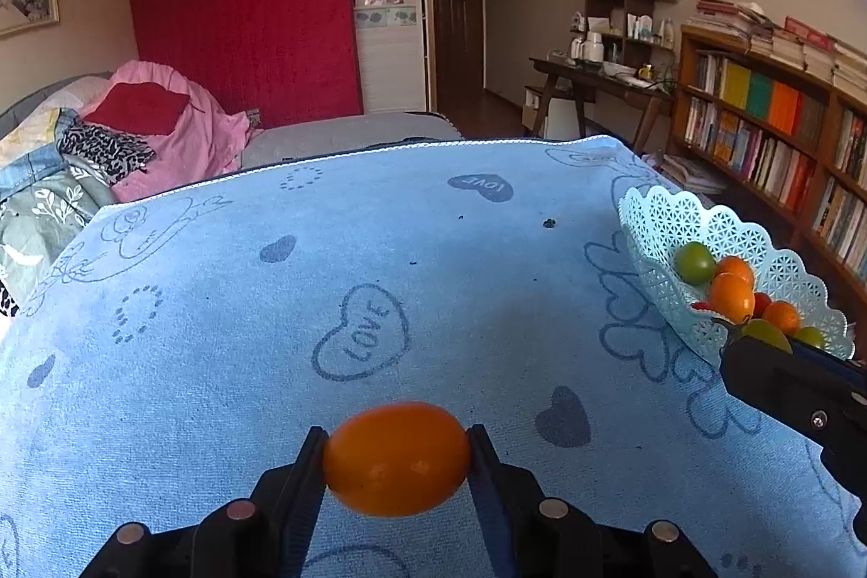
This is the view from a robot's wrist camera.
Prompt: Swiping on a touchscreen showing this image from the orange tomato at [395, 459] straight over to the small orange fruit at [723, 289], would the swipe go left or right?
Response: Right.

Prompt: Adding atmospheric haze in post, where far objects fade toward gray, which of the small orange fruit at [723, 289] or the orange tomato at [395, 459] would keep more of its original color?
Response: The orange tomato.

Prompt: Seen from the camera, in which direction would pushing the orange tomato at [395, 459] sideways first bring it nearer to the small orange fruit at [723, 289]: left or right?
Response: Right.

Prompt: To make 'the small orange fruit at [723, 289] is ___ the camera than the orange tomato at [395, 459]' false, which would you put in the blank, farther from or closer to?
Response: Closer to.

Prompt: Suppose a robot must pull the blue towel at [175, 357], not push it, so it ends up further off-centre in the image. Which side of the blue towel at [175, 357] should the gripper hold, left or right?
Response: Left.

